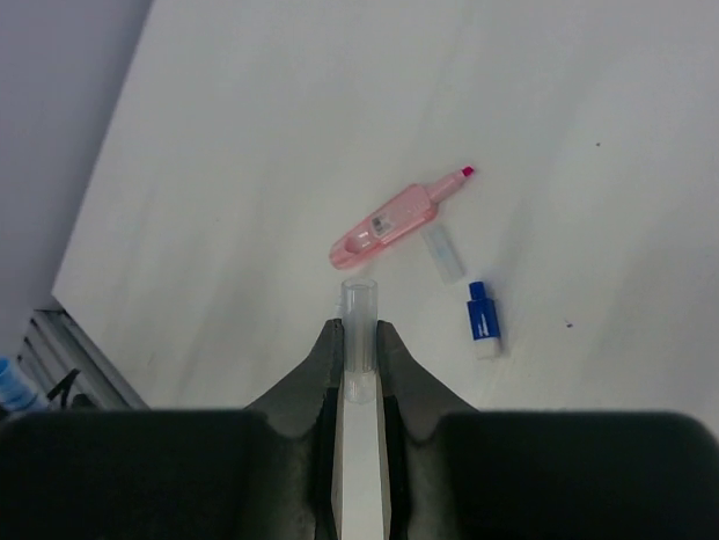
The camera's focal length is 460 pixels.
Operator: Which is farther away in this picture, the point at (x=613, y=274) or the point at (x=413, y=16)?
1) the point at (x=413, y=16)
2) the point at (x=613, y=274)
Robot: 1
Operator: Under 11 inches from the camera, the point at (x=250, y=243)?
1) Yes
2) No
Robot: 2
Operator: What depth does the camera see the point at (x=659, y=367) at?
1) 3.8 inches
2) 8.2 inches
Robot: 2
Operator: The point at (x=516, y=60) is how far from the camera?
1) 10.9 inches
2) 20.1 inches
3) 6.0 inches
4) 36.8 inches
Robot: 1
